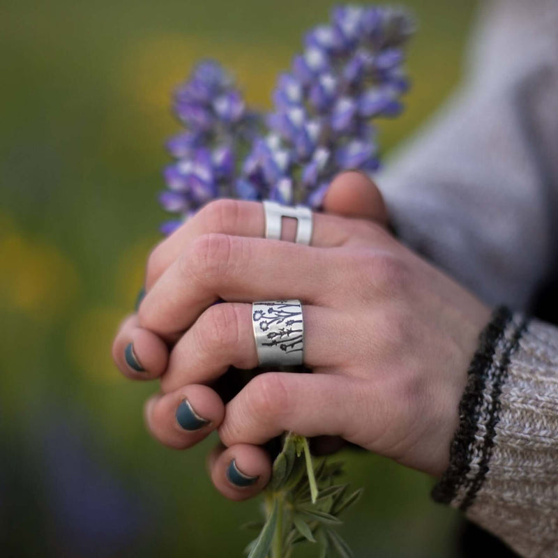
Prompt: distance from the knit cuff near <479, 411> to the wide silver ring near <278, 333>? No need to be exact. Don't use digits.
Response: Sixty-eight millimetres.

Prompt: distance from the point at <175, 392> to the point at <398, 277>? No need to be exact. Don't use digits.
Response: Eighty-one millimetres.

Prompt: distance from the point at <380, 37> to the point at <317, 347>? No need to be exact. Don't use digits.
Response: One hundred fifty-four millimetres.

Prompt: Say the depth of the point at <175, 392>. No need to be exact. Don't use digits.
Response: Three hundred five millimetres.

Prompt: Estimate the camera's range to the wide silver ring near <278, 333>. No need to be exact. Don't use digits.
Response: Two hundred ninety-two millimetres.

